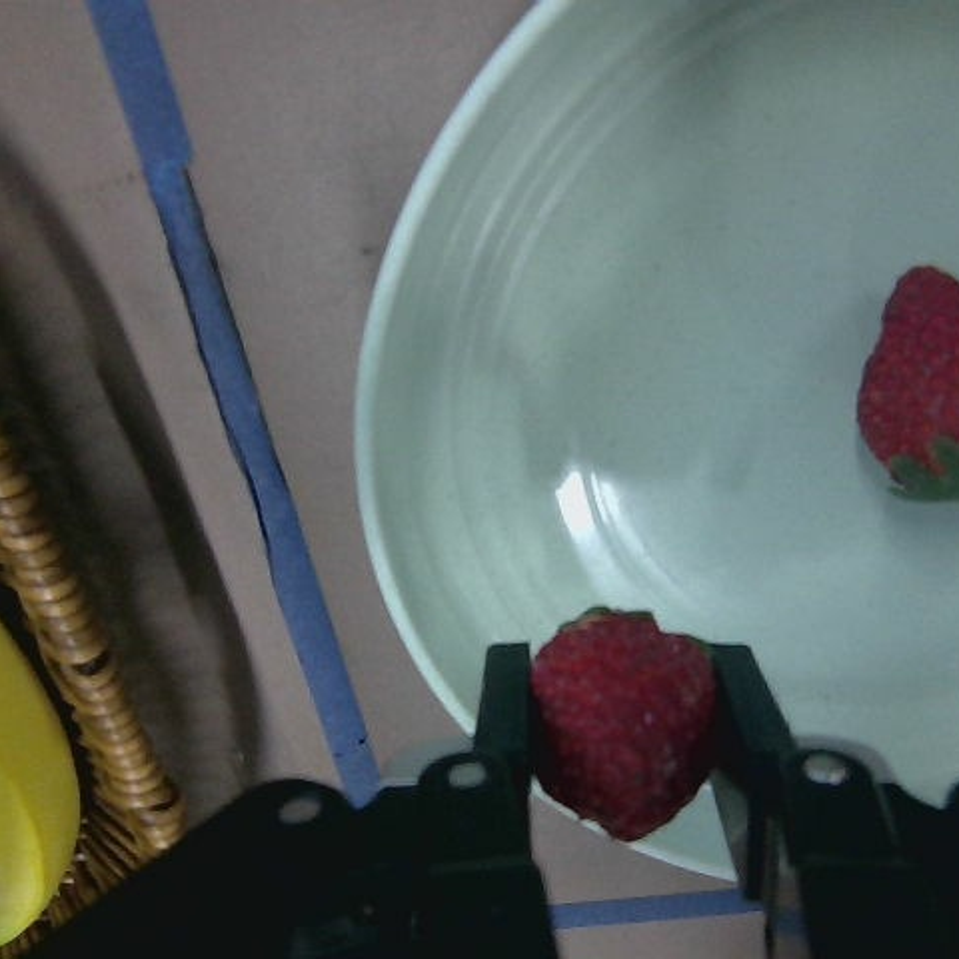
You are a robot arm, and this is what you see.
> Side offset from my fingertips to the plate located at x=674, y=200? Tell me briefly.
From here, 0.8 cm right.
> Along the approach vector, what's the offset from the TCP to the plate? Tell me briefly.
Around 1.6 cm forward.
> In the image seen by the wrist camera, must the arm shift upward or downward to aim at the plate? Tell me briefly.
Up, as the camera sees it.
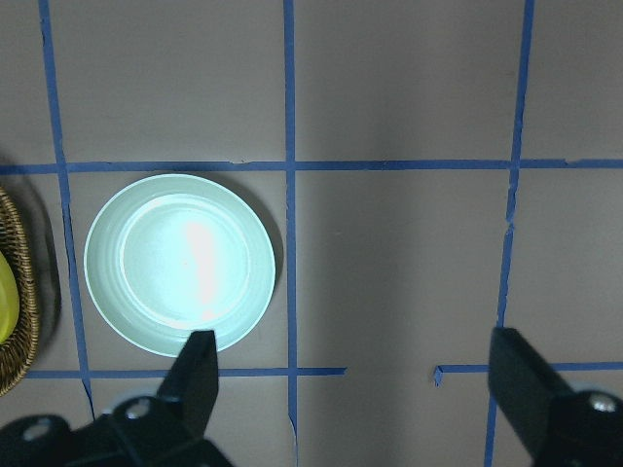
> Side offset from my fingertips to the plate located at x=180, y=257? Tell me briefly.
From here, 16.9 cm left.
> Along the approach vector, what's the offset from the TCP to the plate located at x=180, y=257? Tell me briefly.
Around 32.6 cm forward.
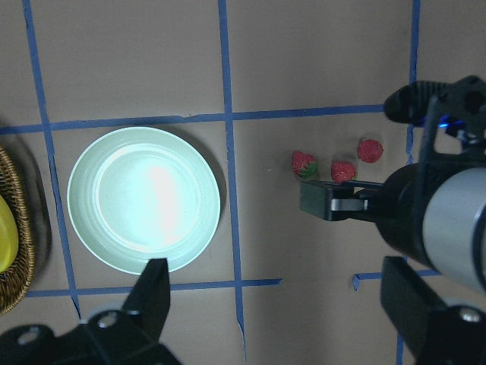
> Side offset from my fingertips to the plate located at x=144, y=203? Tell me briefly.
From here, 16.0 cm left.
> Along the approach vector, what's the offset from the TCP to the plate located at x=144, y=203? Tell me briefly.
Around 31.4 cm forward.
